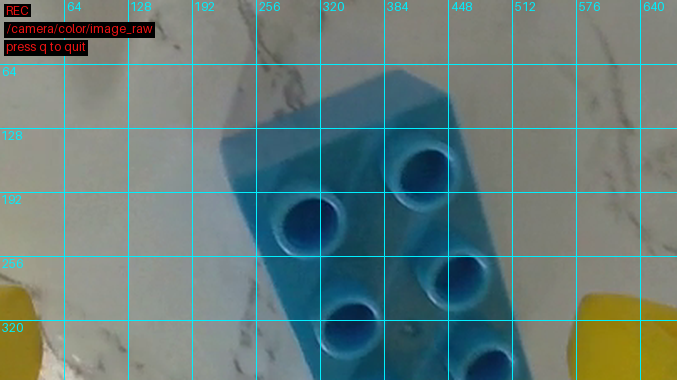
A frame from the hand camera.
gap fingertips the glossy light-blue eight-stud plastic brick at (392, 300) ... 0.5 inches
